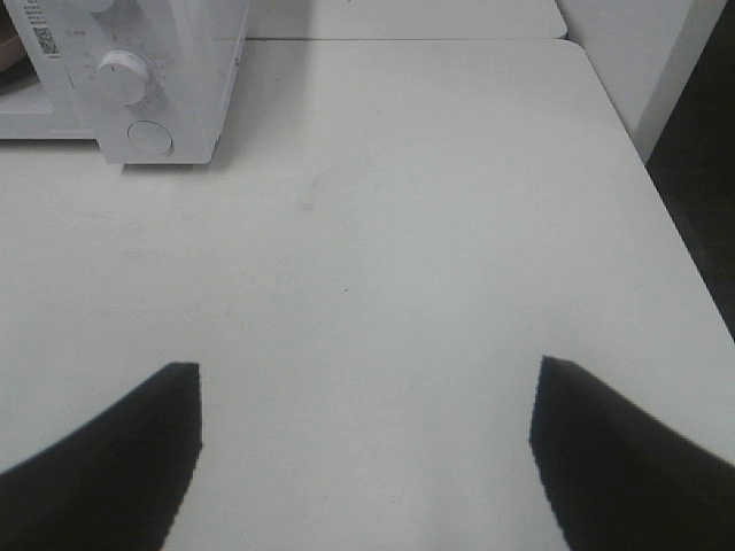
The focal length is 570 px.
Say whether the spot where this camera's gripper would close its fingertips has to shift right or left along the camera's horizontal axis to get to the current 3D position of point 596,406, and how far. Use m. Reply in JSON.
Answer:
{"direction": "right", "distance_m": 0.038}

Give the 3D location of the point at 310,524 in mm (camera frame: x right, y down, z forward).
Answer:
(-33, 157, 335)

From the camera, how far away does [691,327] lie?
0.43 metres

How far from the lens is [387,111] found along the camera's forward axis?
59.6cm

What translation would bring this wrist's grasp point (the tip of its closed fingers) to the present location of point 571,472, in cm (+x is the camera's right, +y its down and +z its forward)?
(3.6, 0.8, -1.7)

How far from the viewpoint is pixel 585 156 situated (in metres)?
0.55

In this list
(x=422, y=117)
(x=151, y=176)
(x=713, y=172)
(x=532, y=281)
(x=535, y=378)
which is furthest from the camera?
(x=713, y=172)

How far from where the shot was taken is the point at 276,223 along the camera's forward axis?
0.49 m

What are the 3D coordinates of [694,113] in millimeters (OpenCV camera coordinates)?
(1006, -431, 1781)

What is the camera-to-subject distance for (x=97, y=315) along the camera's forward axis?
0.43 metres

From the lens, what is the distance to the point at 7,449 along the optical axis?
0.36 metres

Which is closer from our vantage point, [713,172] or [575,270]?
[575,270]

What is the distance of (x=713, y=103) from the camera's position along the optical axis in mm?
1815

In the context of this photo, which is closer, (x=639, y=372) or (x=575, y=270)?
(x=639, y=372)

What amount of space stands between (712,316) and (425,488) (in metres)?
0.26

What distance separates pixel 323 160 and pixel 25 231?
260 millimetres

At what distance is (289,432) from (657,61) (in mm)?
463

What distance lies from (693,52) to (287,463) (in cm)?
48.8

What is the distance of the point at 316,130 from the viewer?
573 millimetres

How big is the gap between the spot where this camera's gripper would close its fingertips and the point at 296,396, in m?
0.28

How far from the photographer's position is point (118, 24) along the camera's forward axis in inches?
16.33

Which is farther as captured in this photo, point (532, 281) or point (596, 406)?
point (532, 281)

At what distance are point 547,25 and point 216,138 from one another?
0.44 m

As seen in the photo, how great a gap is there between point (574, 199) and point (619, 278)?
0.299ft

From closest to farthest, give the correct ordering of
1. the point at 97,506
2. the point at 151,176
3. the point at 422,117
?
the point at 97,506, the point at 151,176, the point at 422,117

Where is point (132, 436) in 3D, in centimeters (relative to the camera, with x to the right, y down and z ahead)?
(-3.6, 2.8, 8.8)

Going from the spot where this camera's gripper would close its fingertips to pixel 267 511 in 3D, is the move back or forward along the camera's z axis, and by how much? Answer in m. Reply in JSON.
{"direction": "forward", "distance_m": 0.219}
